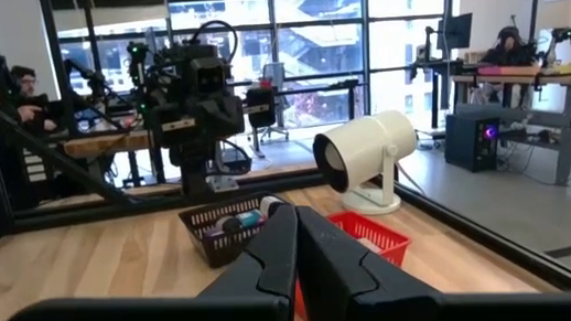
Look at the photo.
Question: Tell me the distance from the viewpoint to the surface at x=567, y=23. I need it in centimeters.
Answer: about 285.4 cm

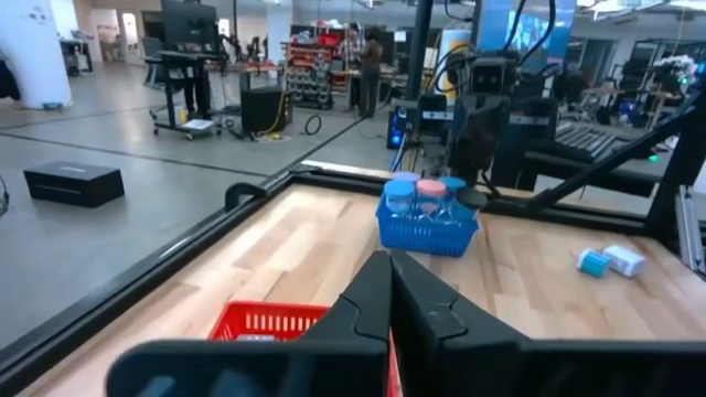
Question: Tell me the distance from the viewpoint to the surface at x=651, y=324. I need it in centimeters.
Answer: about 42.8 cm

